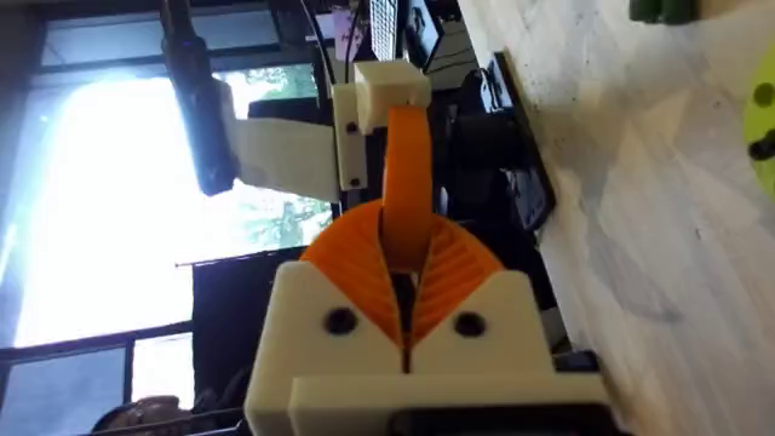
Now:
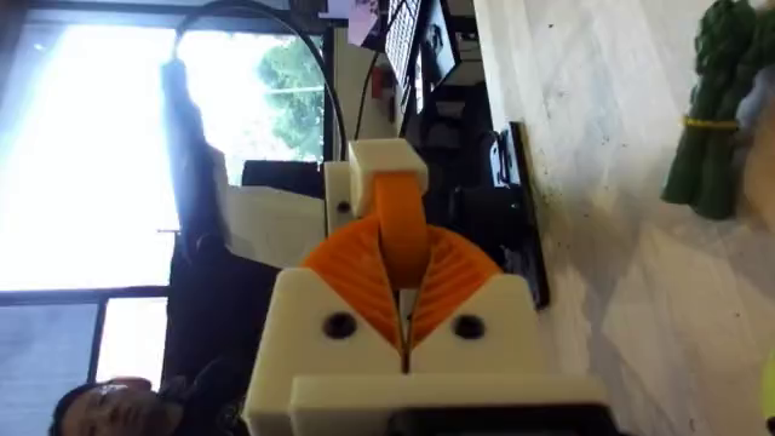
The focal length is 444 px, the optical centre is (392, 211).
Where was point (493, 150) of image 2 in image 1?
[483, 87]
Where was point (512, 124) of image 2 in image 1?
[497, 54]
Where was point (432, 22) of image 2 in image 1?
[412, 5]
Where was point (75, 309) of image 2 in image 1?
[104, 355]
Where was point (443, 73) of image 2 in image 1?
[430, 50]
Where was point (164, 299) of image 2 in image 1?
[188, 335]
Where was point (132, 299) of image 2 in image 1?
[157, 339]
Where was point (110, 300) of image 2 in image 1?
[137, 342]
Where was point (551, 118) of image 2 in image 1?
[530, 29]
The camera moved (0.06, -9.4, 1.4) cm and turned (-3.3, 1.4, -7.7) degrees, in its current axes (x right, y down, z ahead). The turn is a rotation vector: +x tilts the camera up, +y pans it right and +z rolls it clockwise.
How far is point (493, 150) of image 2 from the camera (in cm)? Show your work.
In image 1: (483, 87)
Lens distortion: small
Corrected for the turn = (483, 87) rotated by (3.3, -1.4, 7.7) degrees = (491, 73)
Parallax in y = 73 - 150 = -77 px
Pixels from centre = 73 - 211 = -138 px
Depth = (focal length * move down - pixels from centre * move ahead) / parallax = (444 * (-9.4) - (-138) * 1.4) / (-77) = (-4173.6 - (-193.2)) / (-77) = -3980.4 / (-77) = 51.7 cm
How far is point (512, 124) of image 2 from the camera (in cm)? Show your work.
In image 1: (497, 54)
Lens distortion: small
Corrected for the turn = (497, 54) rotated by (3.3, -1.4, 7.7) degrees = (510, 41)
Parallax in y = 41 - 124 = -83 px
Pixels from centre = 41 - 211 = -170 px
Depth = (focal length * move down - pixels from centre * move ahead) / parallax = (444 * (-9.4) - (-170) * 1.4) / (-83) = (-4173.6 - (-238)) / (-83) = -3935.6 / (-83) = 47.4 cm
